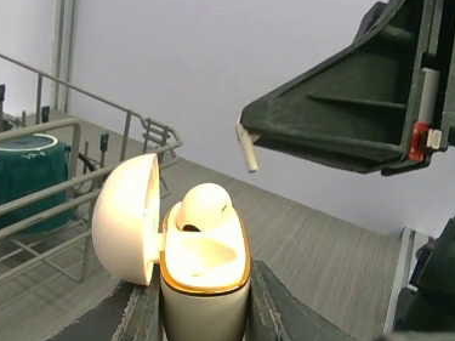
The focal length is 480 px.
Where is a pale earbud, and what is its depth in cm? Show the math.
Pixel: (208, 208)
Opposite edges: (181, 207), (232, 207)
Apparent span = 232 - 181 = 51 px
Real span ~ 1.5 cm
Depth = focal length * real span / apparent span = 480 * 1.5 / 51 = 14.1 cm
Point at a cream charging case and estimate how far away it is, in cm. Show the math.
Pixel: (205, 266)
Opposite edges: (113, 170), (245, 328)
Apparent span = sqrt((245 - 113)**2 + (328 - 170)**2) = 206 px
Real span ~ 5.2 cm
Depth = focal length * real span / apparent span = 480 * 5.2 / 206 = 12.1 cm
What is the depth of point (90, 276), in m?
0.519
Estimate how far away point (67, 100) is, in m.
0.987
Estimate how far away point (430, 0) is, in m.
0.233
